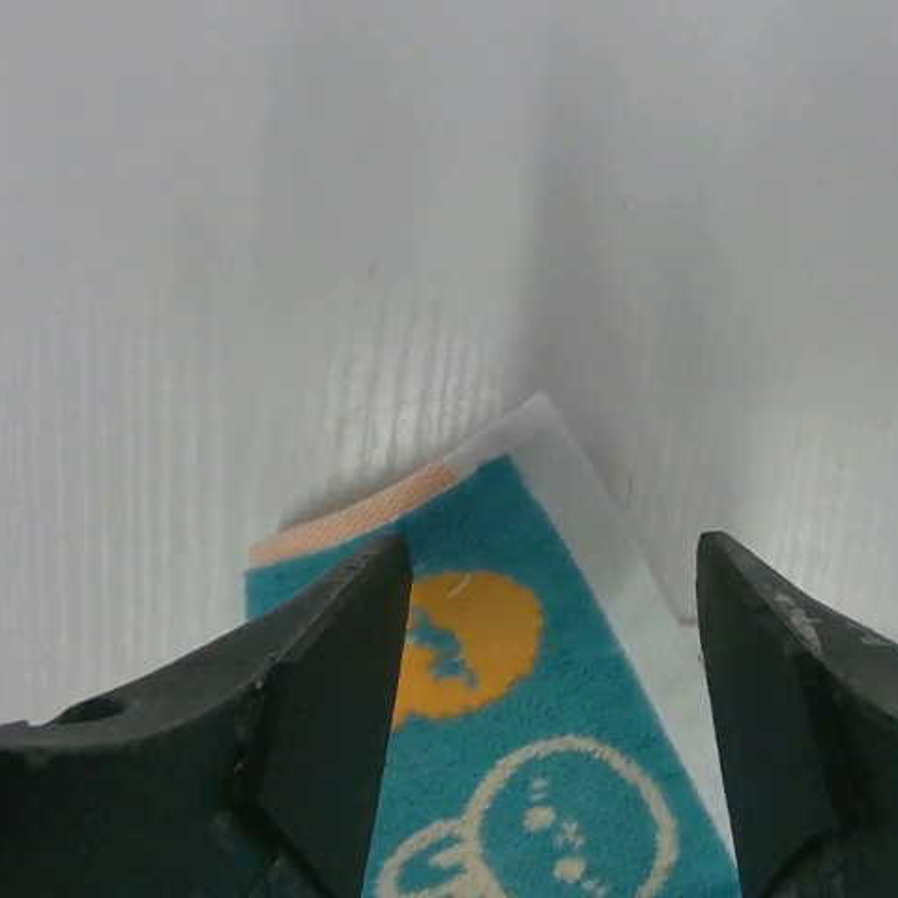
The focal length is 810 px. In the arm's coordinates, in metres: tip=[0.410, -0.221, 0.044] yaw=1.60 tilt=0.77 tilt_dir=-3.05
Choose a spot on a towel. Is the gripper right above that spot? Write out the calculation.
Towel: at (550, 799)
Going straight down, the gripper lands at: (559, 524)
Offset right in the picture ≈ -0.003 m
Offset up in the picture ≈ -0.066 m
Picture right, in the arm's axes = (cos(yaw), sin(yaw)) = (cos(1.60), sin(1.60)) = (-0.029, 1.000)
Picture up, in the arm's axes = (-sin(yaw), cos(yaw)) = (-1.000, -0.029)
Move = offset right × picture right + offset up × picture up = -0.003 × (-0.029, 1.000) + (-0.066) × (-1.000, -0.029) = (0.066, -0.001) m
New position = tip + move = (0.410, -0.221) + (0.066, -0.001) = (0.476, -0.222) m
Distance to move = √(0.066² + (-0.001)²) = 0.066 m
Lined up (within 0.02 m)? 0.066 ≥ 0.02, so no
